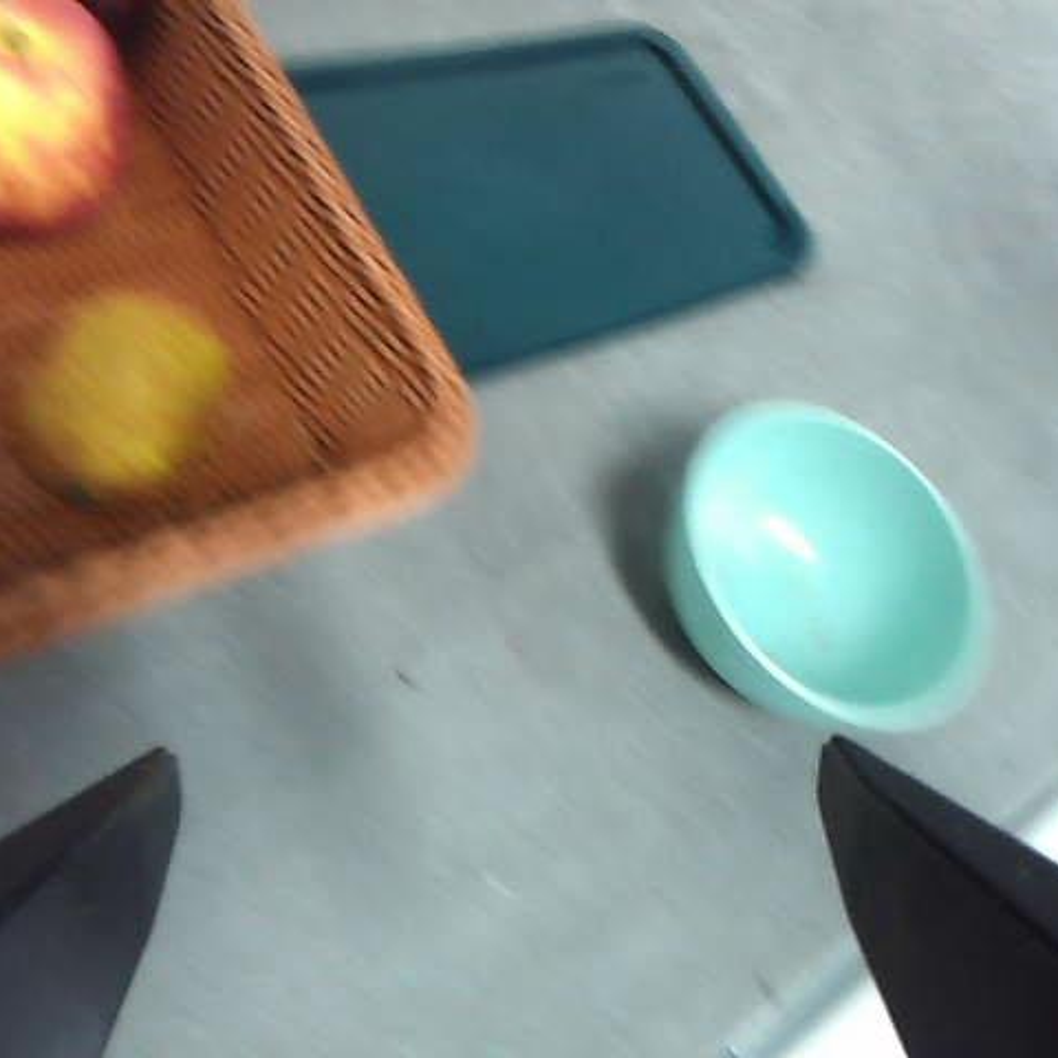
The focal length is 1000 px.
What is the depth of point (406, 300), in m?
0.330
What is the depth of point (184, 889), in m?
0.291
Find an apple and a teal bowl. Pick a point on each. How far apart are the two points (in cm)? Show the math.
Apple: at (5, 93), depth: about 29.6 cm
Teal bowl: at (827, 589), depth: about 41.3 cm
Gap across the image: about 31.9 cm
Depth gap = 41.3 - 29.6 = 11.7 cm
Distance = sqrt(gap across the image^2 + depth gap^2) = sqrt(31.9^2 + 11.7^2) = 34.0 cm
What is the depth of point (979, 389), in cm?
51.2
